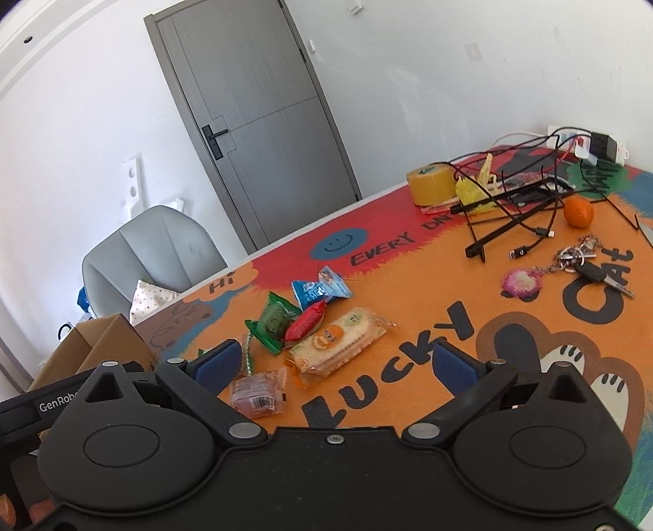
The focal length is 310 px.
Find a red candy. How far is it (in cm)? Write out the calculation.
Location: (306, 321)
Opposite edges: (286, 344), (327, 303)
Size in pixels = √((327 − 286)² + (344 − 303)²) = 58 px
Real size ≈ 6.0 cm
Distance = focal length × real size ÷ size in pixels = 310 × 6.0 ÷ 58 = 32.1 cm
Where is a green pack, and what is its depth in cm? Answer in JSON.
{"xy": [273, 322], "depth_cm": 30.8}
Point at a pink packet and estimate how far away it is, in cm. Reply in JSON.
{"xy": [256, 394], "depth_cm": 23.4}
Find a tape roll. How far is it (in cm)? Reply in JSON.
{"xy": [432, 186], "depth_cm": 44.7}
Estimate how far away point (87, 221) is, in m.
1.48
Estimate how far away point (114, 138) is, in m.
1.37
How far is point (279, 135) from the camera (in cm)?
173.0
